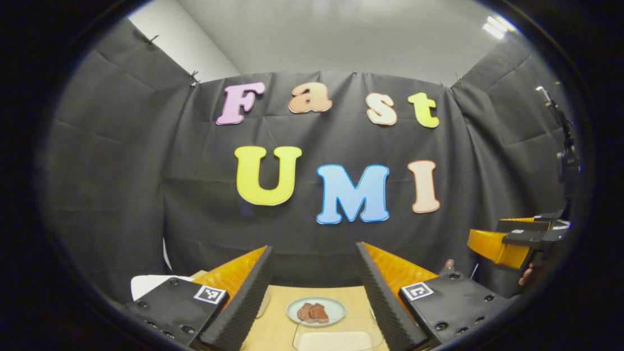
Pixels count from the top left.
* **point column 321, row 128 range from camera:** 93 centimetres.
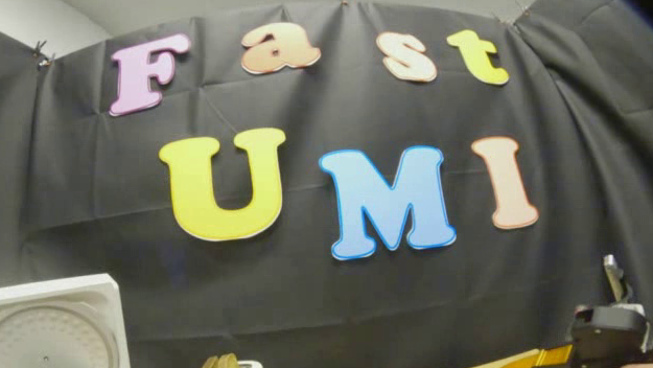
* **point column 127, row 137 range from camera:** 90 centimetres.
